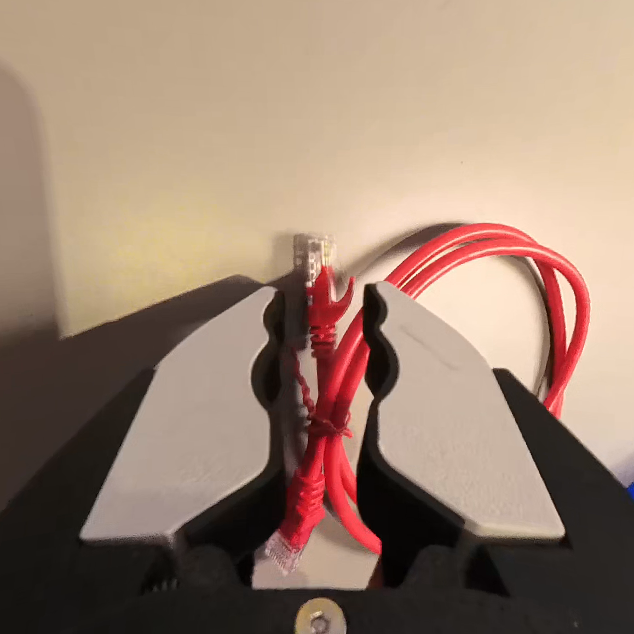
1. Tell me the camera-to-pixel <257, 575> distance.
0.163 meters
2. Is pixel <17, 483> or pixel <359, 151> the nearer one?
pixel <17, 483>
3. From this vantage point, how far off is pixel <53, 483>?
0.071 meters
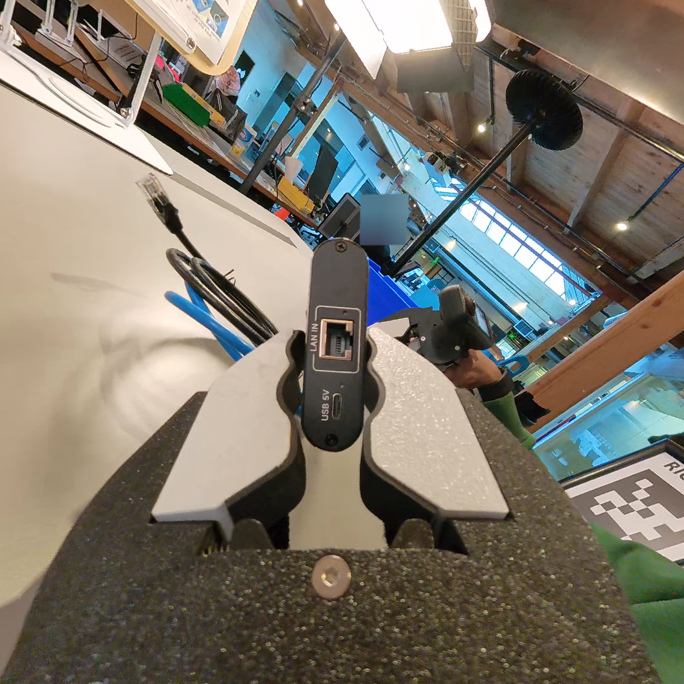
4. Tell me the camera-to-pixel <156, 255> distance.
0.302 meters
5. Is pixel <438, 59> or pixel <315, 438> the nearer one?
pixel <315, 438>
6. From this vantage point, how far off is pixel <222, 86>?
3.361 meters
